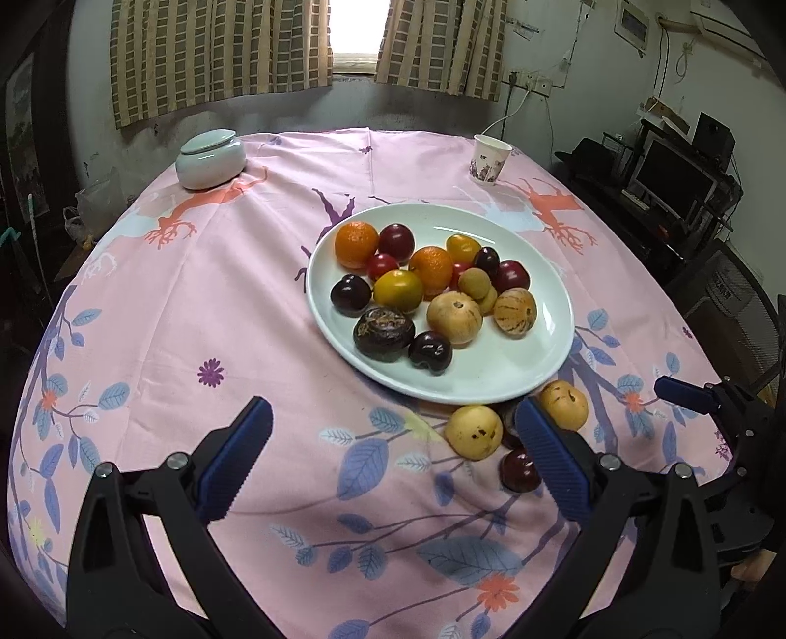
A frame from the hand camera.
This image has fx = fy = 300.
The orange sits 273 mm from the camera.
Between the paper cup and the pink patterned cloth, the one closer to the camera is the pink patterned cloth.
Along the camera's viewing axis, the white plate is 236 mm out.
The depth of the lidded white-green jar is 394 mm.
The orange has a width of 41 mm.
